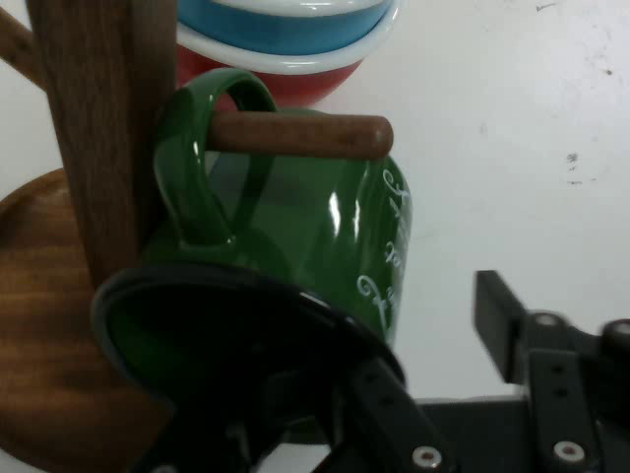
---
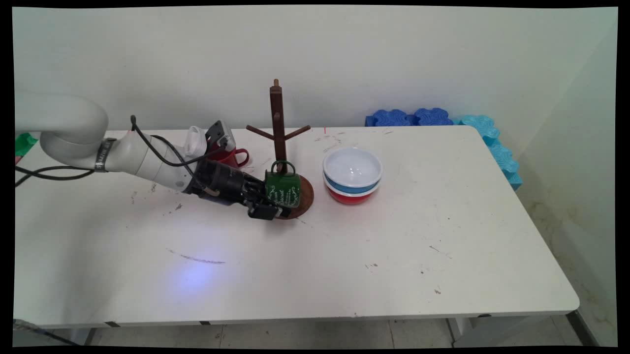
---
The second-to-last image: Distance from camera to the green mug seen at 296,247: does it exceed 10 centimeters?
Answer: yes
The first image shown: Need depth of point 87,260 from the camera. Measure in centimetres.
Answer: 22.6 centimeters
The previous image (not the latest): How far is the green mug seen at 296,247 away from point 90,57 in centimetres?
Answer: 6.6 centimeters
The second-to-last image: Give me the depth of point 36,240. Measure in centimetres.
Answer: 26.3 centimeters
